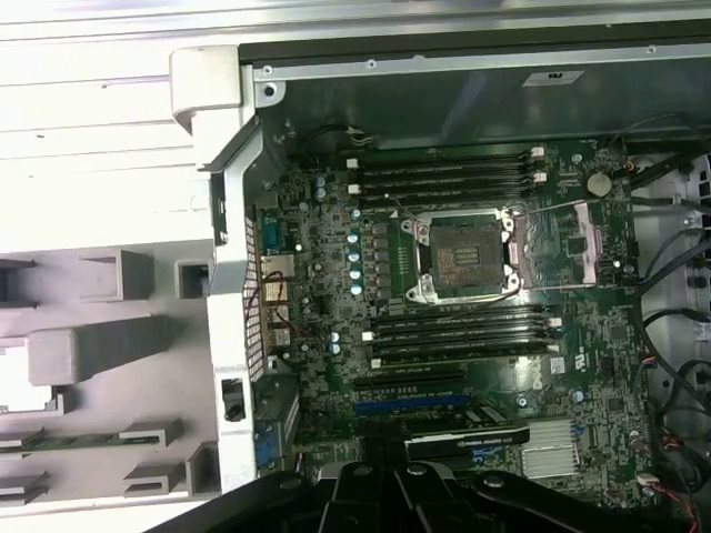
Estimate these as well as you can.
I want to know how far the motherboard at column 323, row 334 is from the camera. [millimetres]
approximately 355 millimetres

Which of the two, the small pale sticker at column 552, row 78 or the socket at column 467, row 253, is further from the camera?
the socket

How far does the spot at pixel column 668, row 458 lie from the point of view of this shot? [millimetres]
approximately 348 millimetres

I want to know how far the spot at pixel column 19, row 88 is from the camera. [millimetres]
approximately 374 millimetres

Distance from the spot at pixel column 151, row 375 to the motherboard at column 323, row 334? [millimetres]
approximately 148 millimetres

depth from camera for the spot at pixel column 151, row 375
[millimetres]
approximately 362 millimetres

From the camera, how far is the spot at pixel column 603, row 89? [millimetres]
approximately 271 millimetres

